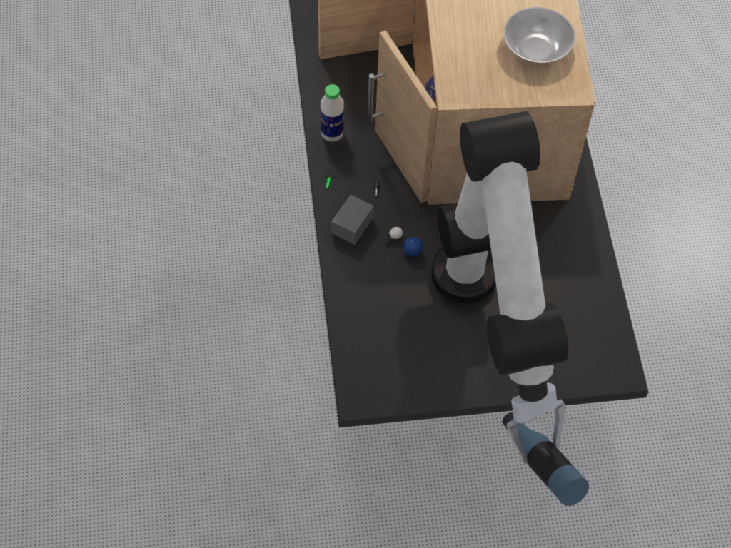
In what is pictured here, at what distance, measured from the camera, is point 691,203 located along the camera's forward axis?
12.442 ft

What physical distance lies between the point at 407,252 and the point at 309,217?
0.909 metres

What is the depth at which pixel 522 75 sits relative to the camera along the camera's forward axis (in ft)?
8.942

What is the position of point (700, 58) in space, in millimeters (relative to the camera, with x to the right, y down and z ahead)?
(978, -630, 4055)

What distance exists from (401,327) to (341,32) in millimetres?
717

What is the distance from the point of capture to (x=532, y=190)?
293.5 cm

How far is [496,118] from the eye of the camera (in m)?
2.359

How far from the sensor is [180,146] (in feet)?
12.642

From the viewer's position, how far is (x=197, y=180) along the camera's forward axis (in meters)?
3.796

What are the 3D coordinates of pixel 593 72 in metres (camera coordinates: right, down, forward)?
(0.659, -0.583, 4.019)

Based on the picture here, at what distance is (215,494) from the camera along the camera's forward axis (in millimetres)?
3333

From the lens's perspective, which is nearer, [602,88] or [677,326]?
[677,326]

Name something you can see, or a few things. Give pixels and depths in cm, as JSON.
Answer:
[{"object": "bowl", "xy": [539, 36], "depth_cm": 277.2}, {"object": "bottle", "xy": [551, 465], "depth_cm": 246.6}]

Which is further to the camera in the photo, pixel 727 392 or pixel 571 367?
pixel 727 392

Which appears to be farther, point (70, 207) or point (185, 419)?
point (70, 207)

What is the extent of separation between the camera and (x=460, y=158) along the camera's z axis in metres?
2.821

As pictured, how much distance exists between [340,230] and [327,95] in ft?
0.947

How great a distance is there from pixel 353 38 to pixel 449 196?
45.5cm
